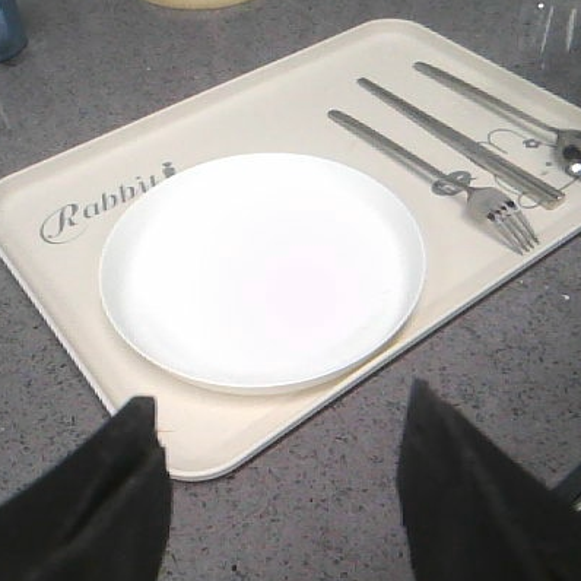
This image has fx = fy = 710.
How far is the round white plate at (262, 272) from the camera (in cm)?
39.3
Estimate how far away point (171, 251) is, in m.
0.43
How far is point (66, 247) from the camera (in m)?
0.44
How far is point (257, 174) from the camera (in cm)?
46.2
